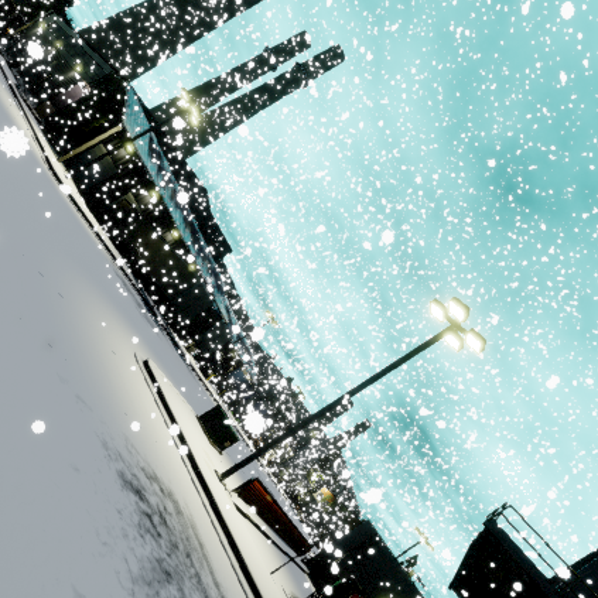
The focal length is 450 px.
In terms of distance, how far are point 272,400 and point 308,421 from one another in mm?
61385

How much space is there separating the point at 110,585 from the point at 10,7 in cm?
10010

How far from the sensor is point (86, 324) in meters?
10.8

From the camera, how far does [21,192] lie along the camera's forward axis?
43.5 feet

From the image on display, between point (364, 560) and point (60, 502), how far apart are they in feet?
88.9

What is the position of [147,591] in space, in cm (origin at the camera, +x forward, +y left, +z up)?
(503, 187, -362)

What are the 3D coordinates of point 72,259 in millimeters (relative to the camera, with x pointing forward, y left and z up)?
(14727, 7644, 1271)

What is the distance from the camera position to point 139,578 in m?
5.04

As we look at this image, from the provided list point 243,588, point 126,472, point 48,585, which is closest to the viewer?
point 48,585

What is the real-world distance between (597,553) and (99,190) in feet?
147

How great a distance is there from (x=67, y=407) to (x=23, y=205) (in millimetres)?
8497

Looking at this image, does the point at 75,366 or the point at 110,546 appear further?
the point at 75,366

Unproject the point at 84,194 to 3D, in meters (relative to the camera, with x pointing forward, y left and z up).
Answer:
(40.25, 19.50, 9.19)

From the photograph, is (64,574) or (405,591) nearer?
(64,574)

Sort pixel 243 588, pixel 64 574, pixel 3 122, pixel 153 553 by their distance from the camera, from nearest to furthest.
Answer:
pixel 64 574 → pixel 153 553 → pixel 243 588 → pixel 3 122

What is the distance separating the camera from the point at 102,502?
5.39 metres

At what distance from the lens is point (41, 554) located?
11.6 feet

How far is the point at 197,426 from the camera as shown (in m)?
17.2

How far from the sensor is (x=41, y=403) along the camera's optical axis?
18.0ft

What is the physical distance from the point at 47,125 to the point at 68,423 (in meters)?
37.4

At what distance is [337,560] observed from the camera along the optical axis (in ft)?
87.7

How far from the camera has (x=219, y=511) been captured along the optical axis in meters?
11.2
